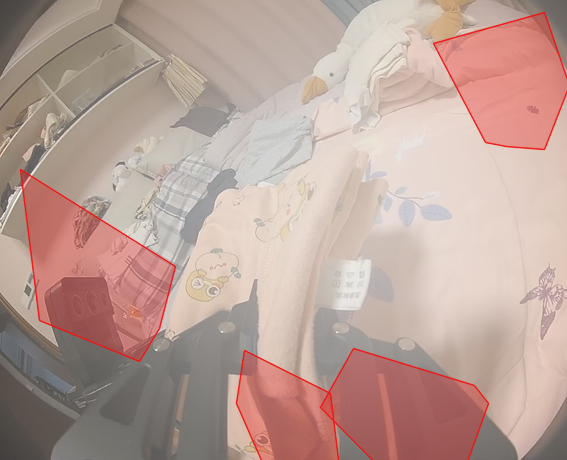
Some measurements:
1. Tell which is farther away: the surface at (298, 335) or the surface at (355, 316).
the surface at (355, 316)
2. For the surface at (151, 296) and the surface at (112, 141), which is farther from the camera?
the surface at (112, 141)
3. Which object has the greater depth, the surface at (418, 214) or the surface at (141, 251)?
the surface at (141, 251)
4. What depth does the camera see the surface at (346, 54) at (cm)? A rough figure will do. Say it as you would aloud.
sixty-two centimetres
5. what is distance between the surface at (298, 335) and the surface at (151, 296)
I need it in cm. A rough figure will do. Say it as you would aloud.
eighty-one centimetres
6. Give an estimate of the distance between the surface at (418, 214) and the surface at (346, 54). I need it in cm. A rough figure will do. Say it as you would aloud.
seventy-nine centimetres
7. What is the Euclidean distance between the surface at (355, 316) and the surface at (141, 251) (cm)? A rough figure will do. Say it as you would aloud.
eighty-one centimetres
